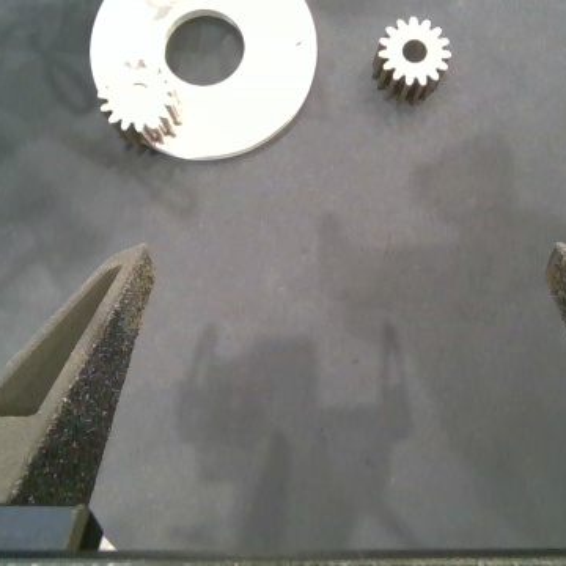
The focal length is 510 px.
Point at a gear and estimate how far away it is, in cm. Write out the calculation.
Position in the image: (412, 55)
Edges: (380, 39), (441, 78)
Size in pixels = √((441 - 380)² + (78 - 39)²) = 72 px
Physical size ≈ 4.1 cm
Distance = focal length · physical size / size in pixels = 510 · 4.1 / 72 = 29.0 cm
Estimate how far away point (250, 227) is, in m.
0.308
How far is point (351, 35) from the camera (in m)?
0.320
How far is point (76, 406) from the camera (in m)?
0.083
